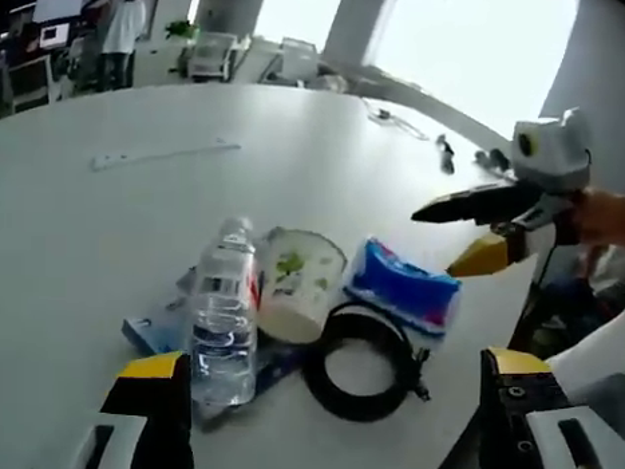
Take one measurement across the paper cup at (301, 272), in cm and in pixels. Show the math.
True size ≈ 9.8 cm
Edge pixels: (296, 344), (305, 230)
Size in pixels = √((305 − 296)² + (344 − 230)²) = 114 px
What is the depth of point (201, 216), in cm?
34.0
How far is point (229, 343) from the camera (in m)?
0.176
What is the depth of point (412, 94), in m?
2.226
